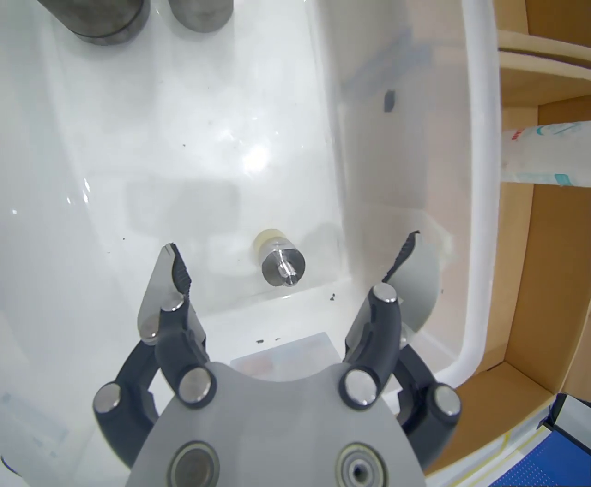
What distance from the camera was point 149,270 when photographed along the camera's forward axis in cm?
15.1

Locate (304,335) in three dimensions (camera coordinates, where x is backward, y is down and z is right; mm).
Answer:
(-189, 88, 15)

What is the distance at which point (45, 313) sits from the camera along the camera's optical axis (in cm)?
14.1

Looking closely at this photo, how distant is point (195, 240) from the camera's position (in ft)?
0.503

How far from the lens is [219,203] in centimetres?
15.1

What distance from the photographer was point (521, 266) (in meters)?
0.229

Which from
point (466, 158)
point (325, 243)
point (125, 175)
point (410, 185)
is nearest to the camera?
point (466, 158)

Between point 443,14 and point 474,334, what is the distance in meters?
0.129

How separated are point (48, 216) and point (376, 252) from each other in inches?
8.27

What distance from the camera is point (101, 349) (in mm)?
154

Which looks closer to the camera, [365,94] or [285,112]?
[365,94]

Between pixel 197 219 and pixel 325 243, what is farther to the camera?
pixel 325 243

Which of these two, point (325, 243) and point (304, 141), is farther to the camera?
point (325, 243)

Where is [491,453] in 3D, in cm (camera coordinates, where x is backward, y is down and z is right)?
(-18.9, 22.5, 21.1)

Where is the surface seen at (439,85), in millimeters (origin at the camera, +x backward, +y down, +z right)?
(-77, -55, 57)

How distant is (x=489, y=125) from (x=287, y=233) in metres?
0.124

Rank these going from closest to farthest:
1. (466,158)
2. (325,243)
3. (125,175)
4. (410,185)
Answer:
(466,158), (410,185), (125,175), (325,243)

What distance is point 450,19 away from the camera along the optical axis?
0.214 ft

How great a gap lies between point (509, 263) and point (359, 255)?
19.8 cm

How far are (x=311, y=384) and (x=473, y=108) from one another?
0.101m

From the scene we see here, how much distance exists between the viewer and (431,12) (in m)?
0.070

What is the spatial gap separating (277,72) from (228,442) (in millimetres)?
178

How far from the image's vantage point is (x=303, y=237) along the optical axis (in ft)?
0.556
